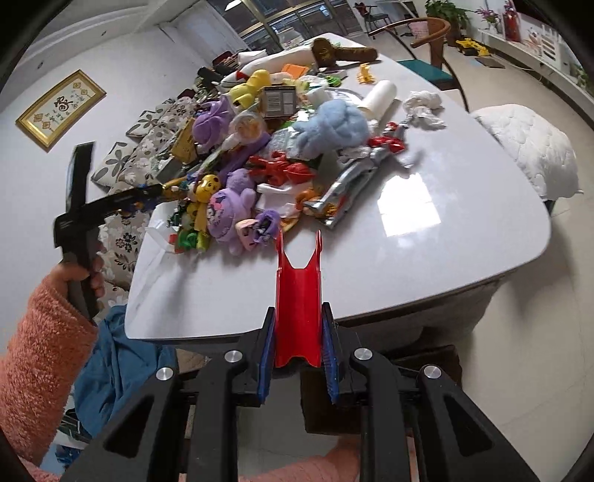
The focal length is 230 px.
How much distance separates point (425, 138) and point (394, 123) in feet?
0.155

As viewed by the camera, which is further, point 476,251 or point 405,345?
point 405,345

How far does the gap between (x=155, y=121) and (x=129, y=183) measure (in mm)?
965

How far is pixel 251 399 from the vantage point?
0.061 m

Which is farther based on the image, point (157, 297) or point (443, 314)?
point (157, 297)

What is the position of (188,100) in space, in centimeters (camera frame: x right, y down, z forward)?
(-137.2, -194.8, 207.6)

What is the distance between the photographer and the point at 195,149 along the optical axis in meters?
0.358

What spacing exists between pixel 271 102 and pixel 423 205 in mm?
245

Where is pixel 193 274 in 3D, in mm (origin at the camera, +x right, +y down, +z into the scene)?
(-172, 28, 342)

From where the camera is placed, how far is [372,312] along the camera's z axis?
19.4cm

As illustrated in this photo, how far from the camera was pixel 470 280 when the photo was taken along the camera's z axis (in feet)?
0.519

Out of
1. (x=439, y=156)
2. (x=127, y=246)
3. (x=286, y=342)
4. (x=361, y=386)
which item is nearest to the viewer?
(x=361, y=386)

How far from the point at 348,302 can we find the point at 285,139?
218 millimetres

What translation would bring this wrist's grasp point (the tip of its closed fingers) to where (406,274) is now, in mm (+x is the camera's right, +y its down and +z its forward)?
(96, -21, 62)

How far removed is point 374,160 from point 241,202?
0.560 ft

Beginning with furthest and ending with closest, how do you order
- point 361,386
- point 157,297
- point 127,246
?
point 127,246 > point 157,297 > point 361,386

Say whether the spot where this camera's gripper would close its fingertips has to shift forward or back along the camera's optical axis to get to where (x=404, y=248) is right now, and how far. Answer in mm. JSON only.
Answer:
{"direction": "forward", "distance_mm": 72}

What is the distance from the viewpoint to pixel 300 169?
0.834 ft

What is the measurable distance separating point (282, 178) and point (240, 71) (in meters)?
0.476

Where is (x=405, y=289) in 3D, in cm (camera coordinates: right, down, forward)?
(9.5, 2.9, 18.6)

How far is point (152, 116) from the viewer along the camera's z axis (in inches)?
67.72

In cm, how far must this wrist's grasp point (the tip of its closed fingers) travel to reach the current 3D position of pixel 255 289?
14.8

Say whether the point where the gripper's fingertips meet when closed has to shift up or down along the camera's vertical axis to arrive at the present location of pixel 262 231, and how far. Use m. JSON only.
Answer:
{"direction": "up", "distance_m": 0.068}

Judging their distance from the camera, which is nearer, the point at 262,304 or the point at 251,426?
the point at 262,304

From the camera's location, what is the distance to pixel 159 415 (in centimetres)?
4.3

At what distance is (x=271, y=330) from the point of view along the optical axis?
0.313 ft

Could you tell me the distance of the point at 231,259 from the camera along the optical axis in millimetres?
311
